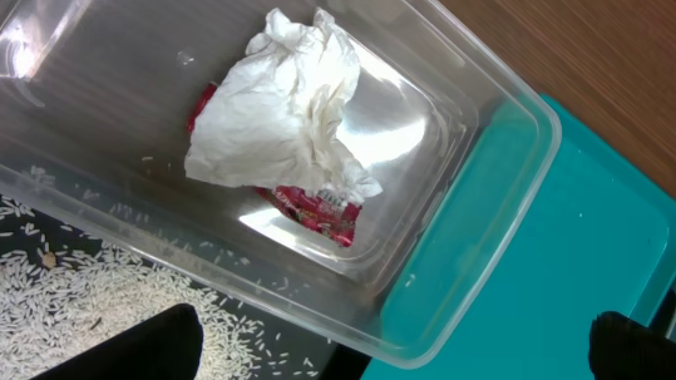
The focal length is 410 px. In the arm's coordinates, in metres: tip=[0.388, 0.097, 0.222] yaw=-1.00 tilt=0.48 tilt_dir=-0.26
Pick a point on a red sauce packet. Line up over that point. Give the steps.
Red sauce packet: at (314, 207)
Where the gripper would land: (297, 197)
Gap right in the image ≈ 0.011 m
Gap up in the image ≈ -0.008 m
Image right, in the arm's axes = (cos(yaw), sin(yaw)) = (cos(-1.00), sin(-1.00)) = (0.540, -0.841)
Image up, in the arm's axes = (-sin(yaw), cos(yaw)) = (0.841, 0.540)
Move = gap right × image right + gap up × image up = 0.011 × (0.540, -0.841) + (-0.008) × (0.841, 0.540) = (-0.001, -0.014) m
Goal = tip + move = (0.388, 0.097) + (-0.001, -0.014) = (0.387, 0.083) m
Length of the move = √((-0.001)² + (-0.014)²) = 0.014 m
Already lined up (within 0.02 m)? 0.014 < 0.02, so yes
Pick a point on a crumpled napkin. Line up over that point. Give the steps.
Crumpled napkin: at (290, 99)
Where the gripper would land: (297, 197)
Gap right in the image ≈ -0.003 m
Gap up in the image ≈ 0.062 m
Image right, in the arm's axes = (cos(yaw), sin(yaw)) = (cos(-1.00), sin(-1.00)) = (0.540, -0.841)
Image up, in the arm's axes = (-sin(yaw), cos(yaw)) = (0.841, 0.540)
Move = gap right × image right + gap up × image up = -0.003 × (0.540, -0.841) + 0.062 × (0.841, 0.540) = (0.051, 0.036) m
Goal = tip + move = (0.388, 0.097) + (0.051, 0.036) = (0.439, 0.133) m
Length of the move = √(0.051² + 0.036²) = 0.062 m
Already lined up (within 0.02 m)? 0.062 ≥ 0.02, so no
